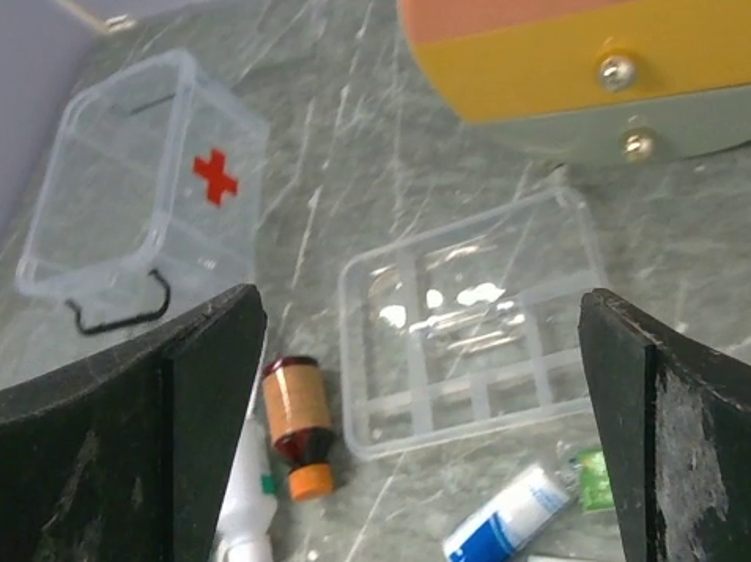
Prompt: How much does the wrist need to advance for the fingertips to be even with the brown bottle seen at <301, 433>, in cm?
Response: About 7.9 cm.

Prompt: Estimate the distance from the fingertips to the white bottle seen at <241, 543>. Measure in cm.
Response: About 37.5 cm.

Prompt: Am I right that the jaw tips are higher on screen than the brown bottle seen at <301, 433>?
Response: Yes.

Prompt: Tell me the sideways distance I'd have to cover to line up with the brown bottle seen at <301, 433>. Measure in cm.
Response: 9.9 cm left.

